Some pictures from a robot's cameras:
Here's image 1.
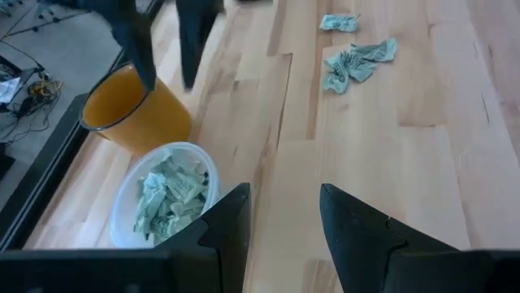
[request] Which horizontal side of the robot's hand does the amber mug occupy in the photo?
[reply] left
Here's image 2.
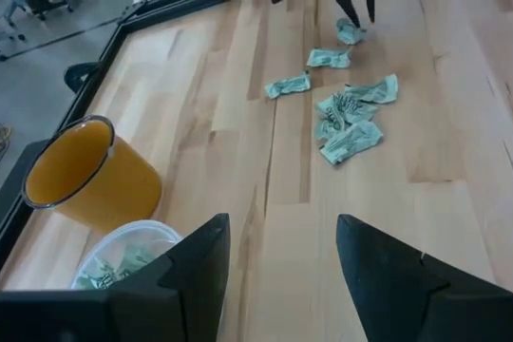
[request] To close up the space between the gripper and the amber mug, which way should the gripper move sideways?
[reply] left
